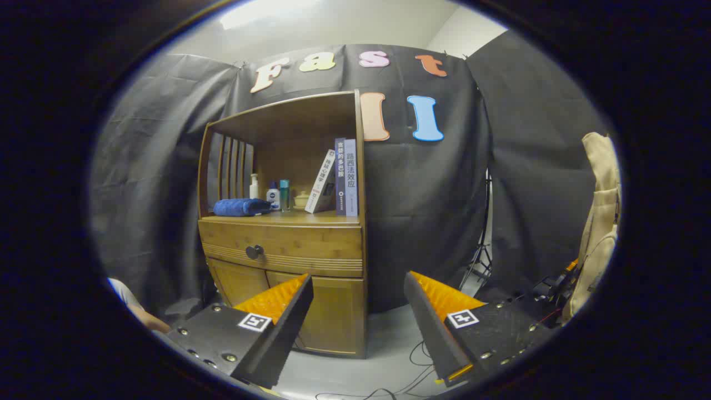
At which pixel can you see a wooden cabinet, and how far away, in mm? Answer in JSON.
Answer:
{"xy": [289, 244], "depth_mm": 416}

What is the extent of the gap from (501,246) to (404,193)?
2.048ft

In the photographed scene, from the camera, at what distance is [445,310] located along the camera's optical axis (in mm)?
80

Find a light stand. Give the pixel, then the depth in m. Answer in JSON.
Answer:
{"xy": [482, 250], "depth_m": 0.882}

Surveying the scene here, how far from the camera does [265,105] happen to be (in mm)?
399

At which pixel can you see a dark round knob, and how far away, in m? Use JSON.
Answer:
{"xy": [254, 251], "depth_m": 0.390}

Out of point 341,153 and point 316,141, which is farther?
point 316,141

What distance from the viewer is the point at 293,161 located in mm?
765

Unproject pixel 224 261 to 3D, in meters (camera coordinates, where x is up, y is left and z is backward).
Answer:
(-0.199, 0.433, -0.441)

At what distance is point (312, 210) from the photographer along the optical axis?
0.605 m

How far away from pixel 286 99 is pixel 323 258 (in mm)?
931

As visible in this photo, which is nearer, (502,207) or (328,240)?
(328,240)

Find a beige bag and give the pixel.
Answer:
(600, 222)

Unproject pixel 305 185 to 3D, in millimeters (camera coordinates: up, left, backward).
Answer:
(109, 236, -772)

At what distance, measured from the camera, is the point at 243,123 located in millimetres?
473

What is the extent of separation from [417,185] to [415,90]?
1.952ft

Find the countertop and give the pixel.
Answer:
[311,218]

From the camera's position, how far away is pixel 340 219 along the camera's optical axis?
1.548ft

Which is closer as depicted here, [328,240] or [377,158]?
[328,240]

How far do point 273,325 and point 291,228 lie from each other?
1.201 feet

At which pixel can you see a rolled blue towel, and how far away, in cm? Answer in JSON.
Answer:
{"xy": [240, 207], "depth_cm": 49.1}

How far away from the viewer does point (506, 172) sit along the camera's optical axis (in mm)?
654

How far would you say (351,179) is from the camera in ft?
1.664
